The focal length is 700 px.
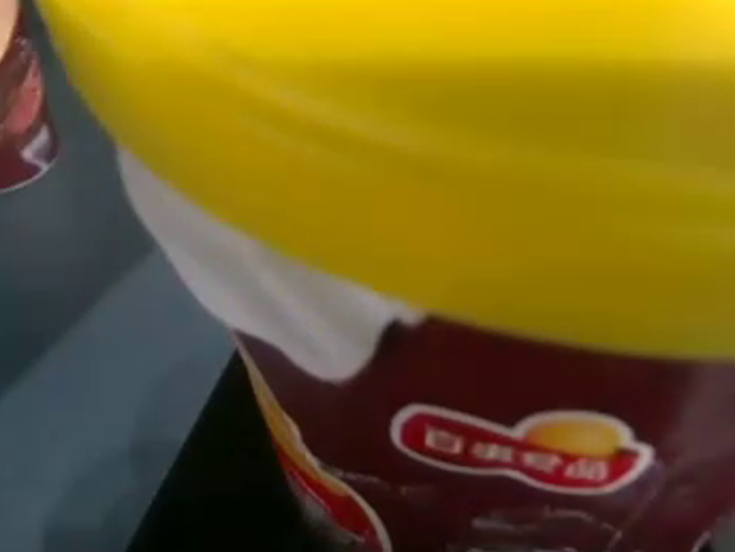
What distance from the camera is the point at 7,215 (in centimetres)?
35.4

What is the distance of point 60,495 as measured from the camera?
0.266m

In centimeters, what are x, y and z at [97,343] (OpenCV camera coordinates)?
(-11.6, 2.9, 31.0)

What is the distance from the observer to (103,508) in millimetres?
264

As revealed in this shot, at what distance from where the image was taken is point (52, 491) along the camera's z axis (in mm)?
267

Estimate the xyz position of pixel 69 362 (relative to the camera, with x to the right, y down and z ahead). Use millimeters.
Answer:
(-125, 36, 302)

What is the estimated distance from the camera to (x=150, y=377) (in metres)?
0.301

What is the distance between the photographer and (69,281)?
0.331 meters

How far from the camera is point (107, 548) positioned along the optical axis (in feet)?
0.834

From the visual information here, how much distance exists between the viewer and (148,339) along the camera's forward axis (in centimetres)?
31.3

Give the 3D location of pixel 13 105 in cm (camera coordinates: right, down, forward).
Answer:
(-16.7, -8.1, 34.0)

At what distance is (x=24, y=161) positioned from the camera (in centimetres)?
35.7
